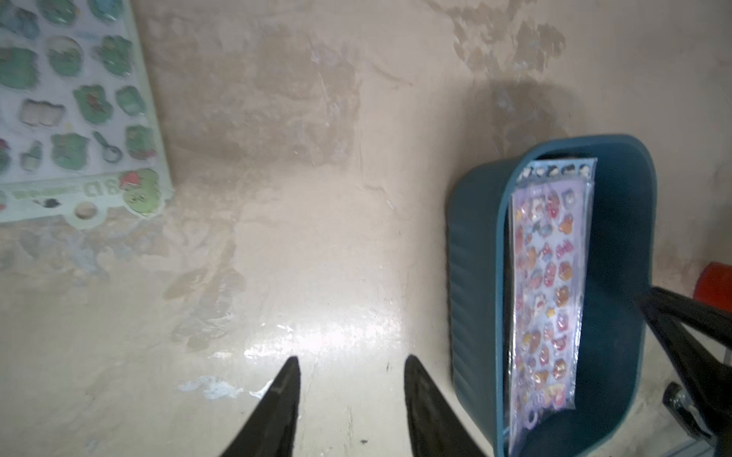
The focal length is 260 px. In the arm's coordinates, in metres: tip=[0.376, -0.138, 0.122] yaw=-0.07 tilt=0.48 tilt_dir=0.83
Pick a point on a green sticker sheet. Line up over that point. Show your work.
Green sticker sheet: at (79, 111)
Going straight down, the gripper lands at: (311, 279)
Error right in the picture ≈ -0.126 m
Error up in the picture ≈ 0.102 m
Picture right, in the arm's axes = (cos(yaw), sin(yaw)) = (cos(-0.07), sin(-0.07)) = (0.998, -0.070)
Picture up, in the arm's axes = (-sin(yaw), cos(yaw)) = (0.070, 0.998)
Move = error right × picture right + error up × picture up = -0.126 × (0.998, -0.070) + 0.102 × (0.070, 0.998) = (-0.119, 0.111) m
New position = tip + move = (0.376, -0.138) + (-0.119, 0.111) = (0.257, -0.027) m
Distance to move = √((-0.119)² + 0.111²) = 0.163 m
Lined up already (within 0.02 m)? 0.163 ≥ 0.02, so no
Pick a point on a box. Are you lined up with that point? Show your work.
Box: at (476, 276)
Going straight down, the gripper lands at: (311, 279)
Error right in the picture ≈ 0.117 m
Error up in the picture ≈ 0.003 m
Picture right, in the arm's axes = (cos(yaw), sin(yaw)) = (cos(-0.07), sin(-0.07)) = (0.998, -0.070)
Picture up, in the arm's axes = (-sin(yaw), cos(yaw)) = (0.070, 0.998)
Move = error right × picture right + error up × picture up = 0.117 × (0.998, -0.070) + 0.003 × (0.070, 0.998) = (0.117, -0.005) m
New position = tip + move = (0.376, -0.138) + (0.117, -0.005) = (0.493, -0.143) m
Distance to move = √(0.117² + (-0.005)²) = 0.117 m
Lined up (within 0.02 m)? 0.117 ≥ 0.02, so no
